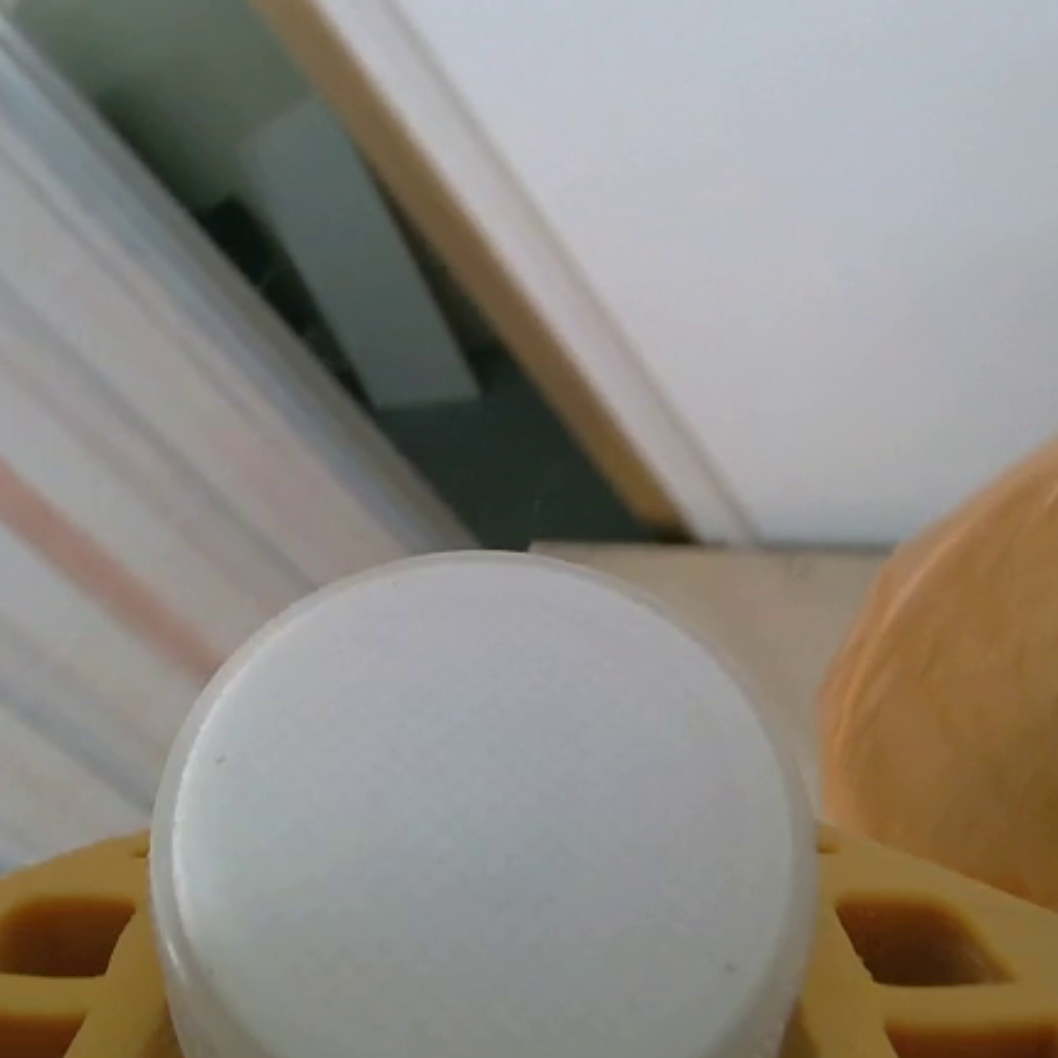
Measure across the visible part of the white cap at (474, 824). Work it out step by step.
Real size ≈ 4.1 cm
Opposite edges: (156, 824), (812, 824)
Size in the image = 812 - 156 = 656 px
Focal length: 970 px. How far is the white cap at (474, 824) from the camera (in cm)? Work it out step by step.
Depth = focal length · real size / size in the image = 970 · 4.1 / 656 = 6.1 cm
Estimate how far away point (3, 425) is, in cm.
75.2
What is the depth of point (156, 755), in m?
0.83
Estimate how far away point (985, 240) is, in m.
0.51
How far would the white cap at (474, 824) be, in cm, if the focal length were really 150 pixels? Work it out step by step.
Depth = focal length · real size / size in the image = 150 · 4.1 / 656 = 0.9 cm
